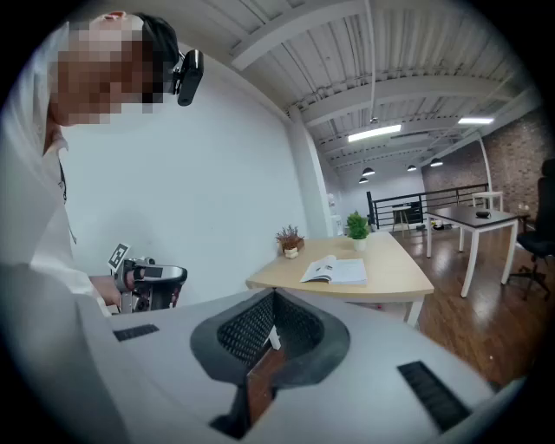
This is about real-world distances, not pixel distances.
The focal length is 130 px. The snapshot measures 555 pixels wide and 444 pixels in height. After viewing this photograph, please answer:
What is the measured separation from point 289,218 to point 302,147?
4.085ft

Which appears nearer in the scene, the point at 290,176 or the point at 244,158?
the point at 244,158

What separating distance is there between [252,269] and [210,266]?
345 mm

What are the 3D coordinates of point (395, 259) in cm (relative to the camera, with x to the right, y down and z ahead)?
(67.4, 20.7, 57.8)

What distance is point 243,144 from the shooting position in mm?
1018

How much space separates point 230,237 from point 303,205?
57.16 inches

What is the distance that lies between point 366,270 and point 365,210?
5127mm

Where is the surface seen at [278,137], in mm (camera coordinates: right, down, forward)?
(43, -1194, 1637)

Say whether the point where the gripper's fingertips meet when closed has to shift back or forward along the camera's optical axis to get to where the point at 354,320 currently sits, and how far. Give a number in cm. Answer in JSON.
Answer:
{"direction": "back", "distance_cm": 5.1}

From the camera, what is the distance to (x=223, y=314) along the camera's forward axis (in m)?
0.07

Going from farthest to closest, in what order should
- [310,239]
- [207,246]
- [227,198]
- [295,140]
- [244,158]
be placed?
[295,140], [310,239], [244,158], [227,198], [207,246]

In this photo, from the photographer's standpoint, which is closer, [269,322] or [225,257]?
[269,322]

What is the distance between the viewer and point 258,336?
8.3 cm

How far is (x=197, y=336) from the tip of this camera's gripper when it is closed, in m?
0.07

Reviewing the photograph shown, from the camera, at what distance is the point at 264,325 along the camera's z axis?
9.2 cm

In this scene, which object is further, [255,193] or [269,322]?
[255,193]

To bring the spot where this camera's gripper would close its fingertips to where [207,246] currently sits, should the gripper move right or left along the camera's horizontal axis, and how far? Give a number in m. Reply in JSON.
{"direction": "left", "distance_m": 0.366}

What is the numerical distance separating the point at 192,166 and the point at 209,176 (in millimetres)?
119

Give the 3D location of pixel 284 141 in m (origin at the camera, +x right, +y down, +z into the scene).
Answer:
(0.122, -1.205, 1.759)

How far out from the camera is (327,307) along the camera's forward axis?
7.3cm

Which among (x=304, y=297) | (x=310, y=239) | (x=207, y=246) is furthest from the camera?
(x=310, y=239)

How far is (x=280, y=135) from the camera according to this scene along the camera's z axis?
168.8 cm

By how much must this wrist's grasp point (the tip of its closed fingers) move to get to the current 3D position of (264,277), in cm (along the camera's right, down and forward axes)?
(-6.6, 31.2, 74.5)

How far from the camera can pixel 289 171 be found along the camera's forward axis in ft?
5.72

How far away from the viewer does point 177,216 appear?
551 millimetres

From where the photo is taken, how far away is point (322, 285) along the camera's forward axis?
59.2cm

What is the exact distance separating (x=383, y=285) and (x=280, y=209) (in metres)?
1.11
